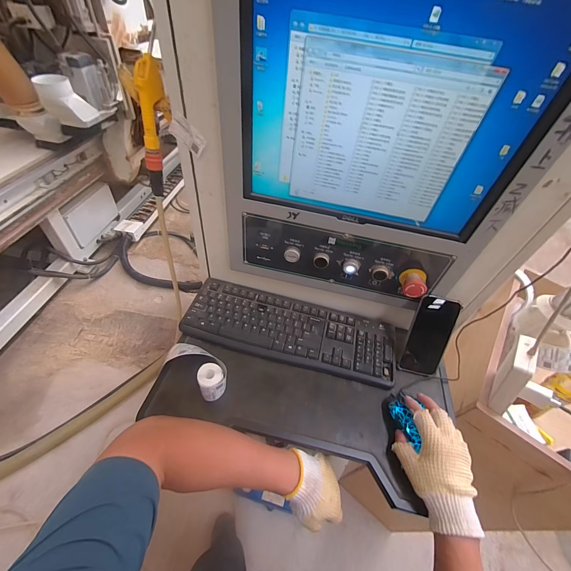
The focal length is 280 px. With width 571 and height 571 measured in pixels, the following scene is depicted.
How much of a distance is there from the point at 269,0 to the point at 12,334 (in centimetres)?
195.9

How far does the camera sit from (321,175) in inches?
16.59

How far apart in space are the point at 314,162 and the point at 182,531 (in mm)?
1439

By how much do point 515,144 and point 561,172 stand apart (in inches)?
3.08

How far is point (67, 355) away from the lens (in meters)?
1.540

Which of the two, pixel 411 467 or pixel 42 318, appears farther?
pixel 42 318

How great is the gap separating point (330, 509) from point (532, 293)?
822mm

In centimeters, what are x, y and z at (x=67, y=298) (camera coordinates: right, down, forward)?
(-140.8, 8.4, 180.9)

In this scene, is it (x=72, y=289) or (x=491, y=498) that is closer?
(x=491, y=498)

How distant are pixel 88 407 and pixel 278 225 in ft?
4.425

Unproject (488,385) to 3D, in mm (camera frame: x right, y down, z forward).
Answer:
(434, 213, 597)

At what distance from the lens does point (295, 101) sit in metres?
0.359

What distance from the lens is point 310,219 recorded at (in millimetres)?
470

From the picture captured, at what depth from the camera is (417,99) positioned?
330 millimetres

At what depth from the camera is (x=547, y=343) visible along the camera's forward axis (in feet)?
2.052

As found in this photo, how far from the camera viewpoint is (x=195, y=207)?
0.531 m

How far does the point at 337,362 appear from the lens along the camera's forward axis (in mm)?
547

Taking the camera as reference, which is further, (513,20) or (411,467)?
(411,467)

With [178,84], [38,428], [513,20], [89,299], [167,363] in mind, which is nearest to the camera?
[513,20]

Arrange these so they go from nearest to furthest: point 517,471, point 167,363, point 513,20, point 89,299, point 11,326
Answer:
1. point 513,20
2. point 167,363
3. point 517,471
4. point 11,326
5. point 89,299

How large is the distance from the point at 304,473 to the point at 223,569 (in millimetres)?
486

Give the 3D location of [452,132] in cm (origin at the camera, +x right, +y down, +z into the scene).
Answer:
(20.7, -18.9, 34.6)

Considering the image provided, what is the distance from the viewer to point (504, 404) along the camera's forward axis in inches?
21.35
